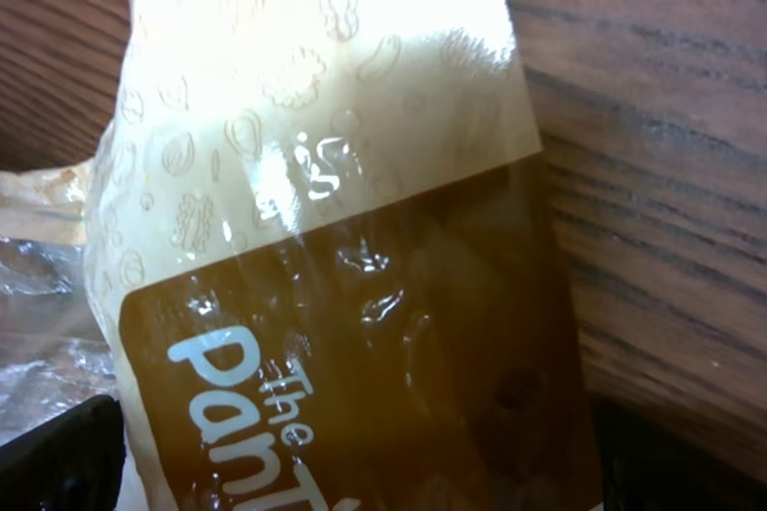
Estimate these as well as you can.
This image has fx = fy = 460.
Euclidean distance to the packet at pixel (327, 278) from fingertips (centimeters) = 3.4
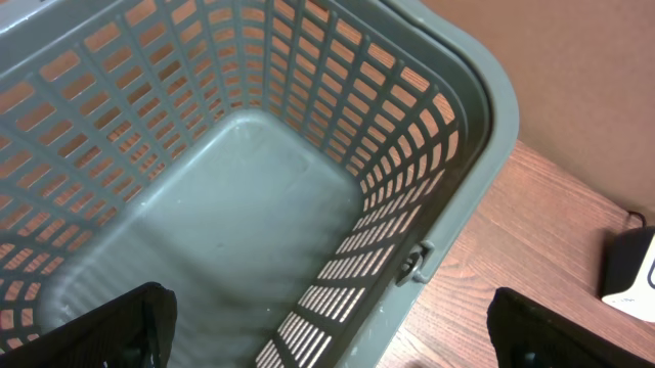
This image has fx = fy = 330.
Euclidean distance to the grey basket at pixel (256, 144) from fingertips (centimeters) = 39.3
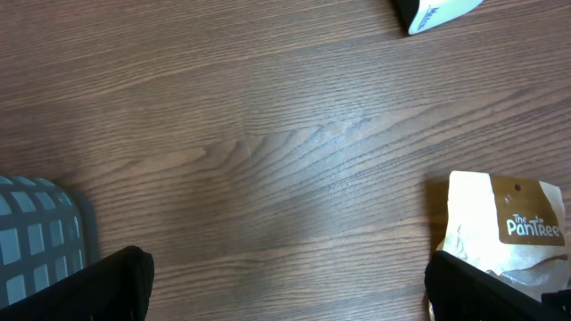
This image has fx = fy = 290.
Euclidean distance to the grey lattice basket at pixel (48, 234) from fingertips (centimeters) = 23.7
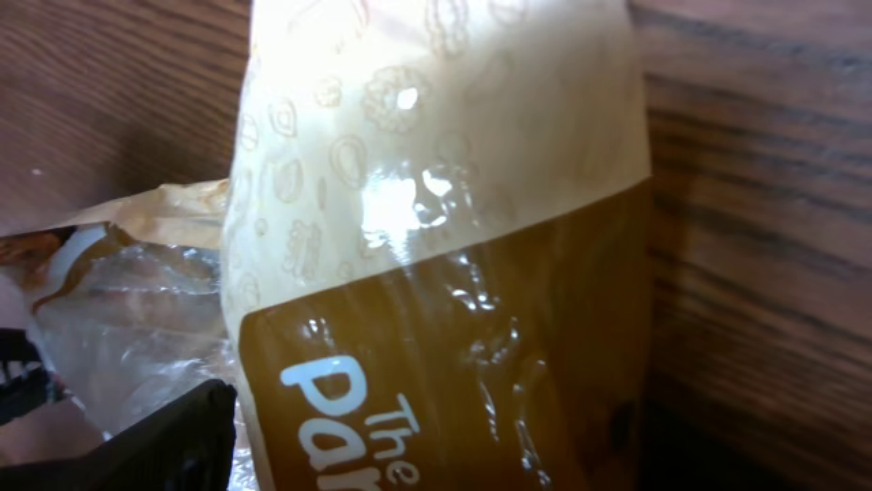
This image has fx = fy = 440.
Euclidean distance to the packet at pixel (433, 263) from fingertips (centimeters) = 4.2
